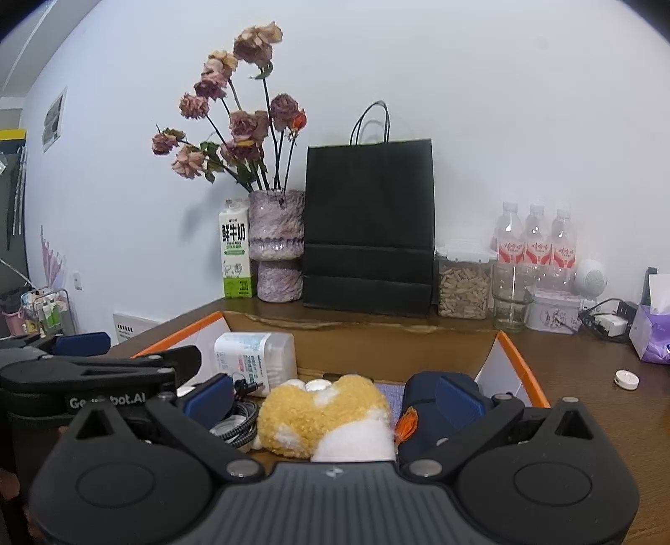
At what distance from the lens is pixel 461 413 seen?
0.348ft

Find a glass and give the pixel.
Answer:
(513, 298)

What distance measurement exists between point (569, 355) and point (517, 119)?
0.488 meters

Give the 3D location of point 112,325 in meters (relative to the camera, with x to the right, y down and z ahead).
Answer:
(-1.012, 0.100, 1.150)

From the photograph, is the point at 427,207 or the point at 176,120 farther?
the point at 176,120

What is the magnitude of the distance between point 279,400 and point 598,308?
26.05 inches

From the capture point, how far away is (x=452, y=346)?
1.021 feet

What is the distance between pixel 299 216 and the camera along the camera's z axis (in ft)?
2.081

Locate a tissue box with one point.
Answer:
(651, 331)

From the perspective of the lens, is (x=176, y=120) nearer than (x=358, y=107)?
No

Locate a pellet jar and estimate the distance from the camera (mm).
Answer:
(463, 285), 536 mm

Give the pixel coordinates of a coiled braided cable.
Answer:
(237, 424)

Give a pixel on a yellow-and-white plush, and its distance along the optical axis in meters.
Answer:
(327,419), 0.201 meters

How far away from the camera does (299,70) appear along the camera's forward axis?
621 millimetres

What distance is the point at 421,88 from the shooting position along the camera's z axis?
54.8cm

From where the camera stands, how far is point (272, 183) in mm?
615

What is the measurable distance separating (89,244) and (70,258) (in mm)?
296

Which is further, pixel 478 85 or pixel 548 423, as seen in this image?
pixel 478 85

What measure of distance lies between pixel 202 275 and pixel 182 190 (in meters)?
0.273

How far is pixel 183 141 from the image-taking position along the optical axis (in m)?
0.614

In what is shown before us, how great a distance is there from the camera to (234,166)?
2.112ft

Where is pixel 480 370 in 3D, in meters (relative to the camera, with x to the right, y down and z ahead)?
(0.158, 0.073, 0.309)

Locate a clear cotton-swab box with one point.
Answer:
(256, 361)
